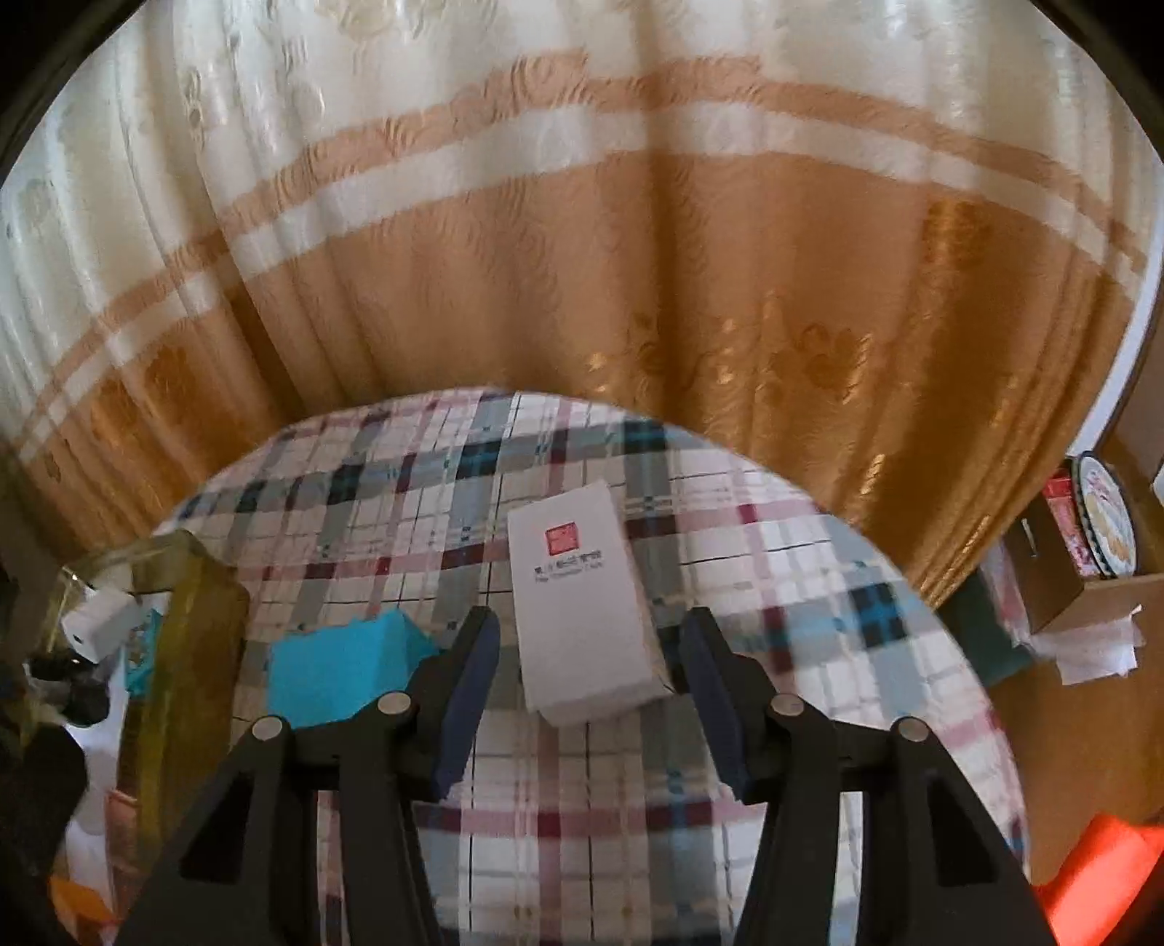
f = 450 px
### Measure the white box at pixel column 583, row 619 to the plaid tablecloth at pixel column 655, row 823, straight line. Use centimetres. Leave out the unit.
7.1

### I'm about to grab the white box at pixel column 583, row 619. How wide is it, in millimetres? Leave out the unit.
42

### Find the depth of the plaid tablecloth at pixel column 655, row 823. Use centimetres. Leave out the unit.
11.2

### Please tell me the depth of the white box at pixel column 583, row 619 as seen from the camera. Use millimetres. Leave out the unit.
136

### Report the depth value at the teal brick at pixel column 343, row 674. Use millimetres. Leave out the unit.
127

